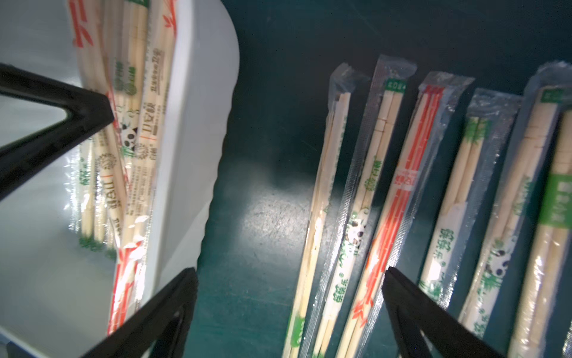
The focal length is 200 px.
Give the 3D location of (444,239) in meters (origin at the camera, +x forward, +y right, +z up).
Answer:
(0.122, 0.097, -0.039)

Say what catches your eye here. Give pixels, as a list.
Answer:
- box wall (191, 124)

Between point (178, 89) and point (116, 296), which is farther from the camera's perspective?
point (116, 296)

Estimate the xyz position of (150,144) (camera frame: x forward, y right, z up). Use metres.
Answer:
(0.105, -0.070, 0.013)

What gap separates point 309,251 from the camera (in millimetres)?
143

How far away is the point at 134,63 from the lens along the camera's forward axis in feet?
0.390

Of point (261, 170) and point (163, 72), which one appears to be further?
point (261, 170)

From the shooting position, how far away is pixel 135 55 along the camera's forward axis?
0.119 meters

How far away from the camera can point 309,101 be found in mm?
125

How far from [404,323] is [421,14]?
0.141 metres

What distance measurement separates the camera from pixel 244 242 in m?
0.155

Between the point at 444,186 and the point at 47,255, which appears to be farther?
the point at 47,255

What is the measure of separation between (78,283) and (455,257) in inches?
11.05

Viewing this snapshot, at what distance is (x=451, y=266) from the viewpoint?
126 millimetres

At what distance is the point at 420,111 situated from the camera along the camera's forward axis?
0.370ft

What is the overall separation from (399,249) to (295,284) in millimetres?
77

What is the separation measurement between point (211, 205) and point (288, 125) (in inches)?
3.23

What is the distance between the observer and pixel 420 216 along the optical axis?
0.413 feet
